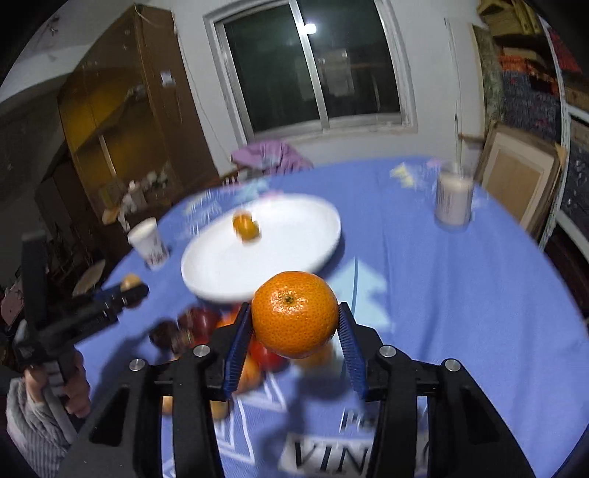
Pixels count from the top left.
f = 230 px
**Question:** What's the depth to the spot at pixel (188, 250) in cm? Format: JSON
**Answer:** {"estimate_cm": 35.9}

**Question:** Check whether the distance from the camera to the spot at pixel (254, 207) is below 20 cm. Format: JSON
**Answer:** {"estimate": false}

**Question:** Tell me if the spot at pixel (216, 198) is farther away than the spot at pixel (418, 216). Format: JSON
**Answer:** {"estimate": true}

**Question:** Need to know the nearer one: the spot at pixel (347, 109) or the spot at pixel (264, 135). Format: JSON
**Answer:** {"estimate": "spot at pixel (347, 109)"}

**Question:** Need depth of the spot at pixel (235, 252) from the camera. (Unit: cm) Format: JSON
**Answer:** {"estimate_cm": 37.5}

